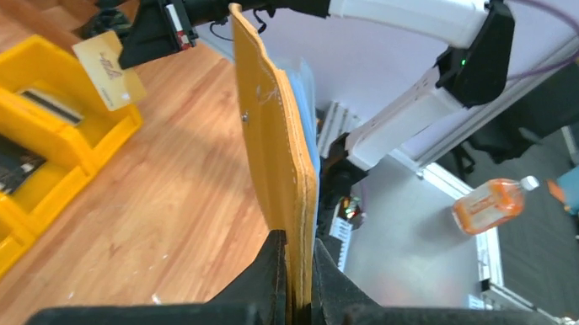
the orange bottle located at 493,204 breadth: 0.103 m.
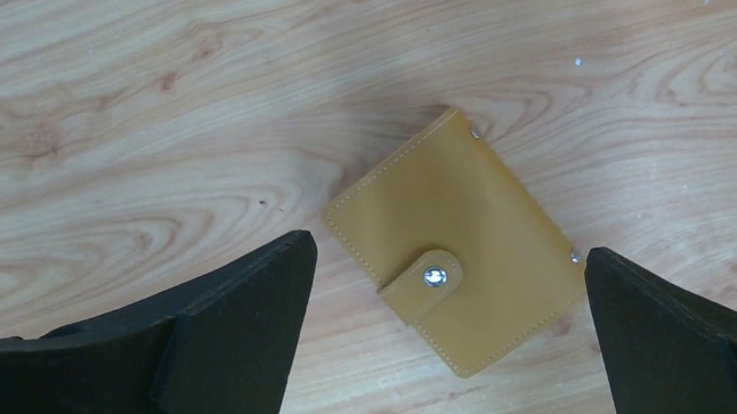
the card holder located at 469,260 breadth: 0.078 m.
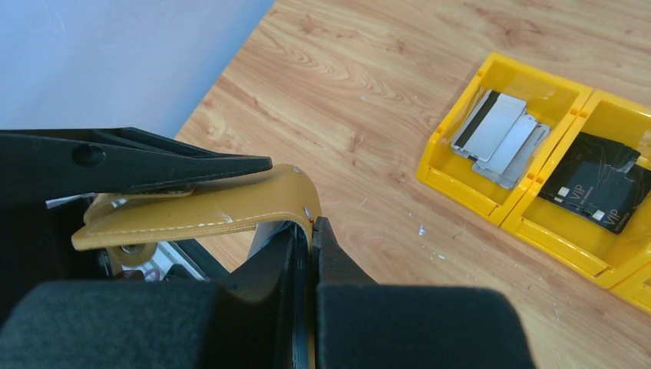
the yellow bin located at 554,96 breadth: 0.118 m.
